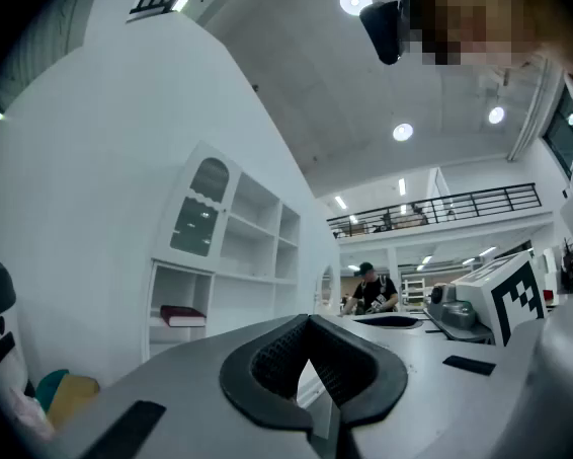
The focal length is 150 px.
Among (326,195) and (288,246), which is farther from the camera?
(326,195)

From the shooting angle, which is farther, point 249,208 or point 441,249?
point 441,249

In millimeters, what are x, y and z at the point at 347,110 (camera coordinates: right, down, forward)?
(1565, -3260, 3414)

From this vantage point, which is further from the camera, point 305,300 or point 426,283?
point 426,283

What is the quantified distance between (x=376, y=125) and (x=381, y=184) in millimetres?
2009

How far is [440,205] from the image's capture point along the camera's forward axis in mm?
3062

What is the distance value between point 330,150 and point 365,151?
1.147 meters

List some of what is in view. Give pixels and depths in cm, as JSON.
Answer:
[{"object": "book", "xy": [181, 314], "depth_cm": 53.4}]

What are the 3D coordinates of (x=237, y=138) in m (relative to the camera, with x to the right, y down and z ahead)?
(-0.449, -0.816, 1.263)

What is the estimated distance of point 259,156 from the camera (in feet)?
4.810

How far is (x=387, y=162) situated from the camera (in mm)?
4142

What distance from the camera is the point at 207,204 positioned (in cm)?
72.8

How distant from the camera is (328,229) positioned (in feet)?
8.201

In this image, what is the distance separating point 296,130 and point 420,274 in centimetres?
642.5

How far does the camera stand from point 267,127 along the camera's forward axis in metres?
1.666

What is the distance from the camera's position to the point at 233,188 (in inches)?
34.01

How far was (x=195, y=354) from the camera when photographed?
0.050 m

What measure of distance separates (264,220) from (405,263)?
569.9 centimetres
